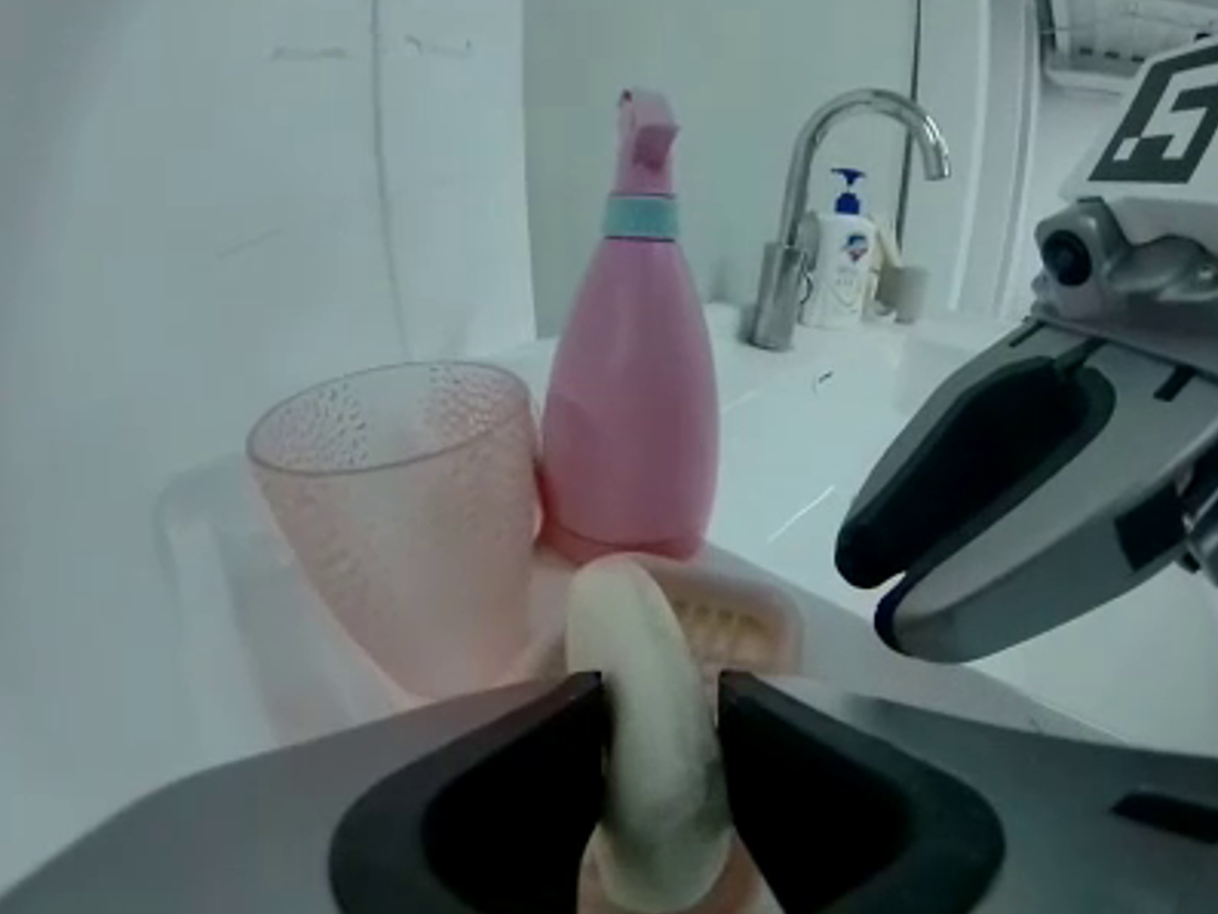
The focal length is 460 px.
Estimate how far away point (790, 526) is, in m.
0.414
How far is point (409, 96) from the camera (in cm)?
20.3
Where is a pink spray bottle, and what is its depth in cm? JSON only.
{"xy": [630, 387], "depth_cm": 16.5}
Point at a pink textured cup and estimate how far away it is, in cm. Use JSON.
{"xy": [397, 495], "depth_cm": 9.1}
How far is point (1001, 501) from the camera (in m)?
0.102
